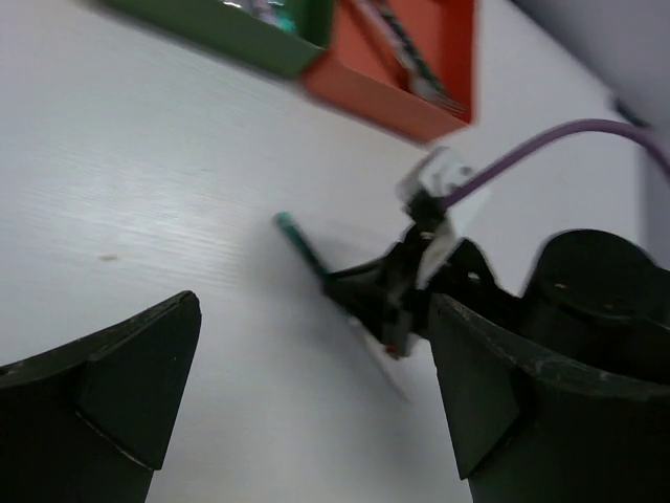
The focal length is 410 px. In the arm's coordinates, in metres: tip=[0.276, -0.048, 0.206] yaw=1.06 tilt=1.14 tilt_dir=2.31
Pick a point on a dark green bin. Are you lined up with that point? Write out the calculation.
Dark green bin: at (215, 25)
Going straight down, the gripper lands at: (177, 311)
Error right in the picture ≈ 0.007 m
Error up in the picture ≈ 0.223 m
Picture right, in the arm's axes = (cos(yaw), sin(yaw)) = (cos(1.06), sin(1.06)) = (0.489, 0.872)
Picture up, in the arm's axes = (-sin(yaw), cos(yaw)) = (-0.872, 0.489)
Move = error right · picture right + error up · picture up = 0.007 · (0.489, 0.872) + 0.223 · (-0.872, 0.489) = (-0.191, 0.115) m
Goal = tip + move = (0.276, -0.048) + (-0.191, 0.115) = (0.085, 0.067) m
Length of the move = √((-0.191)² + 0.115²) = 0.223 m
Lined up (within 0.02 m)? 0.223 ≥ 0.02, so no
